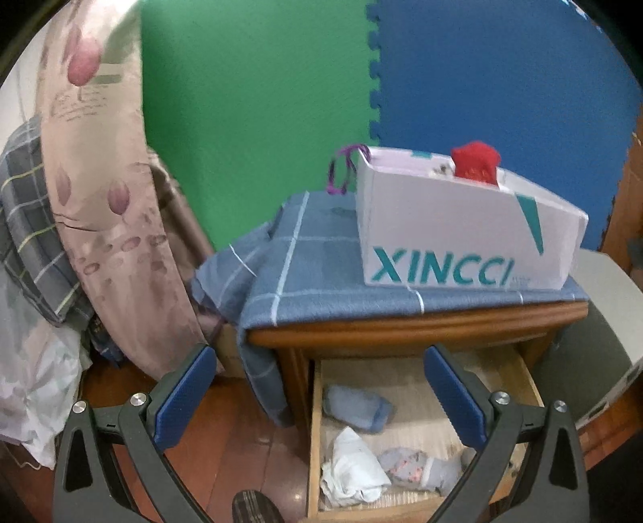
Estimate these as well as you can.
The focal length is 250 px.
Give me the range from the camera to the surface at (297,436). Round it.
around 53 centimeters
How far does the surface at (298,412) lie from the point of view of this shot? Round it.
around 36 centimeters
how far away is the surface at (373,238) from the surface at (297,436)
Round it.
around 55 centimeters
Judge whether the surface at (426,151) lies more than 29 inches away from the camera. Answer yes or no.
no
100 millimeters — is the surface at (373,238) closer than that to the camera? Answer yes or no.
no
